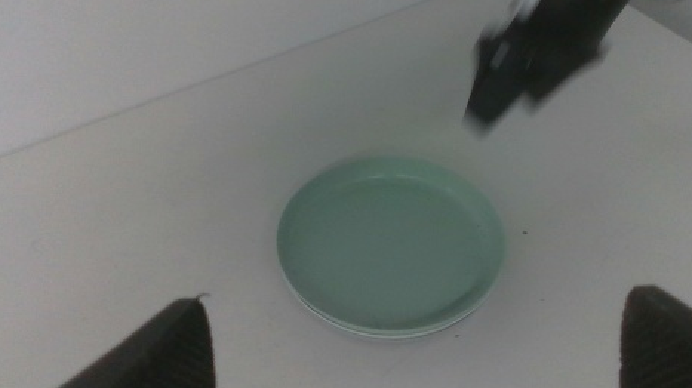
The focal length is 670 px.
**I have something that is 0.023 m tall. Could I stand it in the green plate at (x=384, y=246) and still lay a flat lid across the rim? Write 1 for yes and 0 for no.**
0

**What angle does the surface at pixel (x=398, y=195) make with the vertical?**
about 88 degrees

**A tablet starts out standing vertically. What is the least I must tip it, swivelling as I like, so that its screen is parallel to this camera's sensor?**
about 48 degrees

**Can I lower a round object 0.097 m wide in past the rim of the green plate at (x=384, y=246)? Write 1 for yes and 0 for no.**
1

